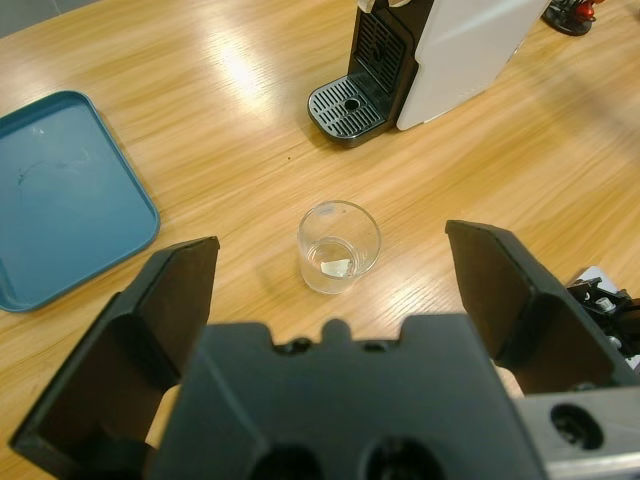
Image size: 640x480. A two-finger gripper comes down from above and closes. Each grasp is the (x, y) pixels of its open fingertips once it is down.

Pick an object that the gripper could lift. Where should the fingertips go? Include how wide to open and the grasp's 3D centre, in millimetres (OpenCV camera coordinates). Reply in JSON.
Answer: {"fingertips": [[294, 231], [382, 264]], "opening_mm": 90, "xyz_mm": [11, -11, 285]}

